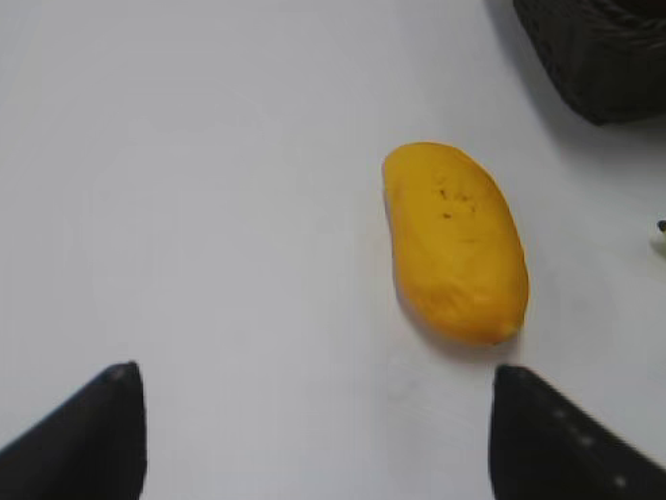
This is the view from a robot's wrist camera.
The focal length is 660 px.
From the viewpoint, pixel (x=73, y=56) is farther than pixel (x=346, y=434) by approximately 11 cm.
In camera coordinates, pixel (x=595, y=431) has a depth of 10 cm.
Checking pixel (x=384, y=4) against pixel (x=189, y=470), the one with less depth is pixel (x=189, y=470).
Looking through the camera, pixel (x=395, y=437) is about 34 cm away.
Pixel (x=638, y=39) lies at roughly 34 cm from the camera.
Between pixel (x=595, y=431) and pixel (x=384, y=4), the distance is 45 cm.
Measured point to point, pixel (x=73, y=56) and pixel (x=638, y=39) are 35 cm apart.
